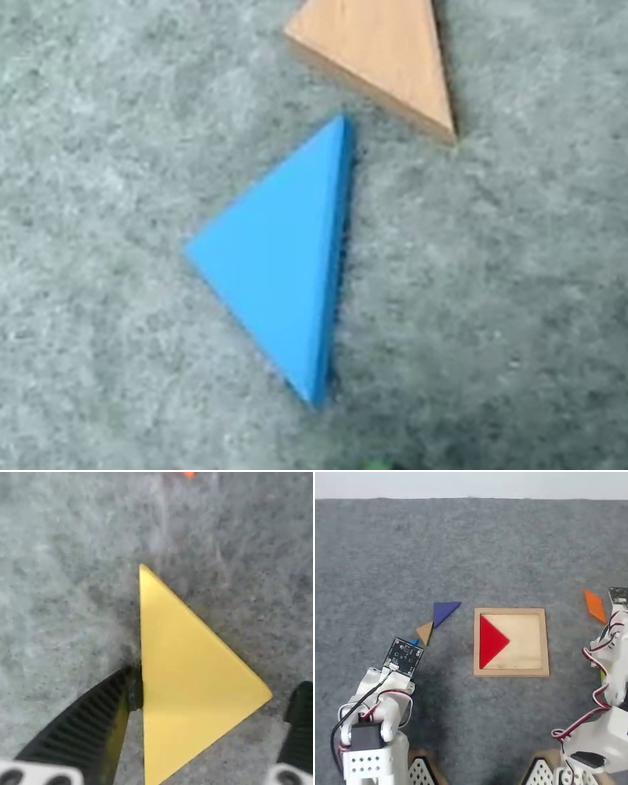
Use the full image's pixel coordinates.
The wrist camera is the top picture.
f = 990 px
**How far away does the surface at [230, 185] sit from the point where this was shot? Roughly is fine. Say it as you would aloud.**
fifteen centimetres

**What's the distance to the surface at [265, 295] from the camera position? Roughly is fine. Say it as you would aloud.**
fourteen centimetres

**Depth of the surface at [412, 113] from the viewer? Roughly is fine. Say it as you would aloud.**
fourteen centimetres

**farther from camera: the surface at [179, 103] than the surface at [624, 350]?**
yes

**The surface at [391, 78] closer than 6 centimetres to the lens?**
no

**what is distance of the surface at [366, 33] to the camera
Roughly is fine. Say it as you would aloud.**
fifteen centimetres

